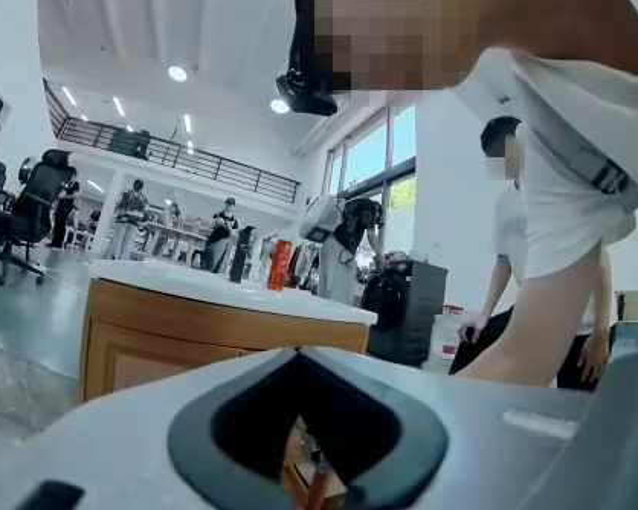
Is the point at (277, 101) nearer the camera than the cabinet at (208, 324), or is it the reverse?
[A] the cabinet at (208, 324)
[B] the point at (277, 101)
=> A
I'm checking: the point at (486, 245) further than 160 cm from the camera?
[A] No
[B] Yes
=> B
